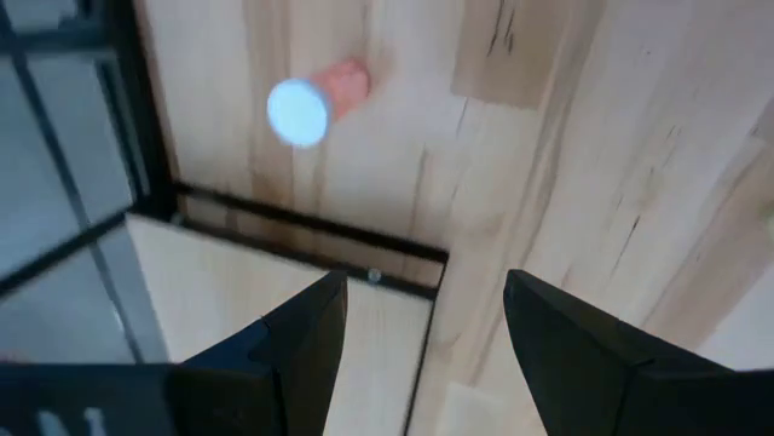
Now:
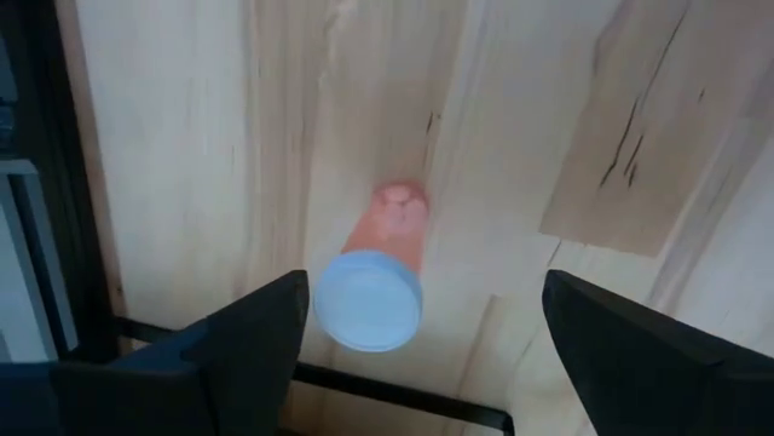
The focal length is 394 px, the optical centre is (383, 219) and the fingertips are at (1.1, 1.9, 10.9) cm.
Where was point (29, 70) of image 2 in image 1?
out of view
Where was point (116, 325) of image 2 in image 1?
[175, 187]
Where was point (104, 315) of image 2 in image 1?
[165, 176]
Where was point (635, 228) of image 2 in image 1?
[519, 87]
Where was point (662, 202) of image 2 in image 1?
[536, 65]
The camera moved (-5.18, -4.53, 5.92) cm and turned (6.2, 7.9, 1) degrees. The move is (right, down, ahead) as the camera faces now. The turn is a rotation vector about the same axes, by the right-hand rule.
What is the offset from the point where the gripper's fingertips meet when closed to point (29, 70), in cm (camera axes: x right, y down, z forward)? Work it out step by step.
Same point in image 1: out of view, so can't triangulate
Estimated depth ≈ 13.2 cm
Right of the camera = (x − centre x) × depth ÷ focal length = (29 − 383) × 13.2 ÷ 394 = -11.9 cm
Down from the camera = (y − centre y) × depth ÷ focal length = (70 − 219) × 13.2 ÷ 394 = -5.0 cm
Offset = (right, down, depth) − fingertips = (-11.9, -5.0, 13.2) − (1.1, 1.9, 10.9) = (-13.0, -6.9, 2.3) cm
Would the fingertips close on that exact spot? no
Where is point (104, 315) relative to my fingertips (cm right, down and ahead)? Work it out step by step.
Same point in image 1: (165, 176)
Lens distortion: small
With the camera's turn undone = (165, 176) rotated by (-6.2, -7.9, -1) degrees = (89, 222)
Parallax in y = 222 − 315 = -93 px
Pixels from centre = 222 − 219 = 3 px
Depth = (focal length × move down − pixels from centre × move ahead) ÷ parallax = (394 × (-4.53) − 3 × 5.92) ÷ (-93) = (-1784.82 − 17.76) ÷ (-93) = -1802.58 ÷ (-93) = 19.4 cm
Right of the camera ≈ -13.9 cm
Down from the camera ≈ 4.8 cm
Offset = (right, down, depth) − fingertips = (-13.9, 4.8, 19.4) − (1.1, 1.9, 10.9) = (-15.0, 2.9, 8.5) cm
Would the fingertips close on that exact spot? no
